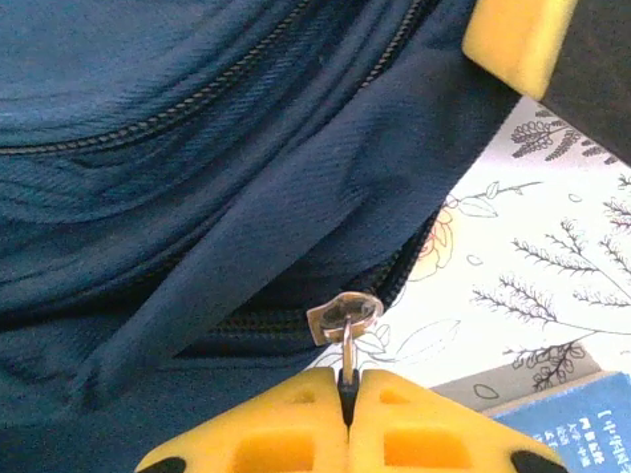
Checking the surface at (525, 12) against the surface at (425, 270), the farther from the camera turns out to be the surface at (425, 270).
Between the surface at (53, 375) and the surface at (364, 413), the distance is 7.9 centimetres.
By my estimate, the surface at (561, 214) is 15.4 centimetres from the camera.
The segment joining the surface at (565, 348) and the surface at (525, 12) has a length of 10.7 centimetres.
The surface at (364, 413) is at a depth of 7.5 centimetres.
The depth of the surface at (1, 307) is 12.1 centimetres.
